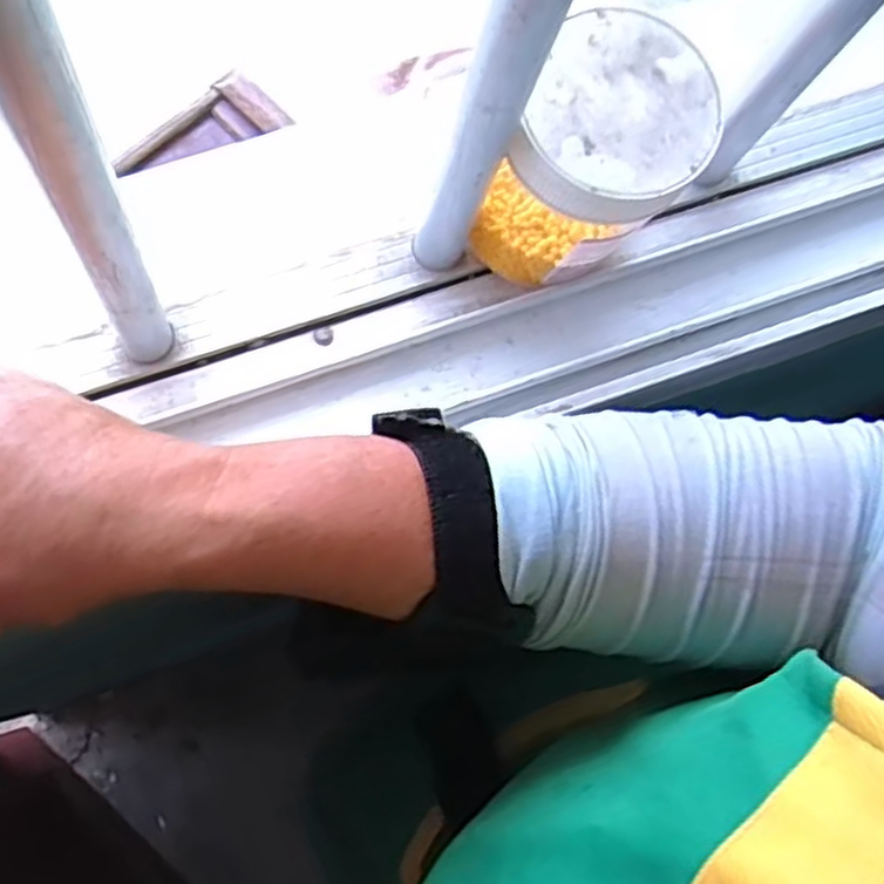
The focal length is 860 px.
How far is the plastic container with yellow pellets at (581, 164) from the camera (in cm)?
29.5
